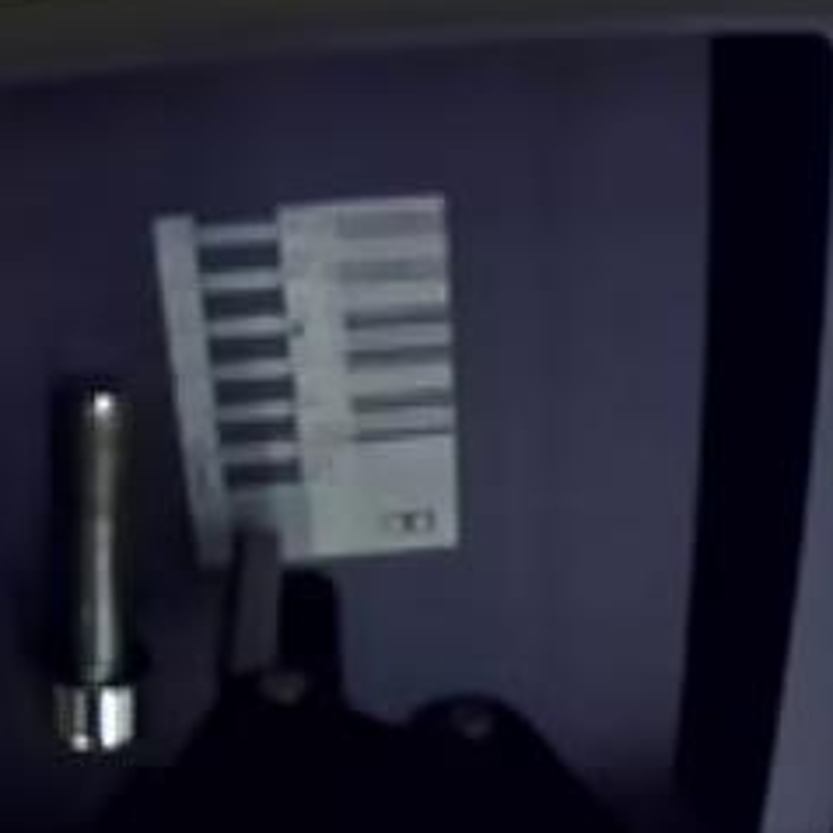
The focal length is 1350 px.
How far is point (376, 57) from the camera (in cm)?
15.3
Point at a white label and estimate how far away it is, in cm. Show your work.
Pixel: (302, 295)
Edge pixels: (178, 393), (453, 369)
Span in the image = √((453 − 178)² + (393 − 369)²) = 276 px
Actual span ≈ 3.5 cm
Distance = focal length × actual span ÷ span in the image = 1350 × 3.5 ÷ 276 = 17.1 cm
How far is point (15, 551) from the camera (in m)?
0.18
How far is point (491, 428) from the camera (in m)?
0.18
